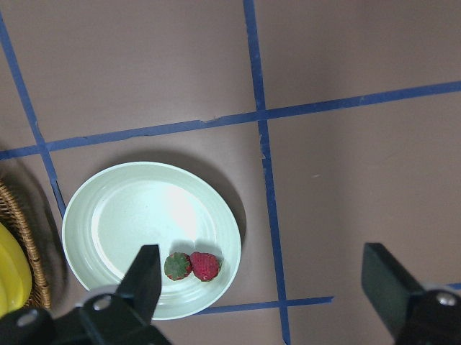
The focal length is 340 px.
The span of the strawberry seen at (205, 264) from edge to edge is 1.2 inches.
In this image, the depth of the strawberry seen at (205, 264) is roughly 14.6 inches.
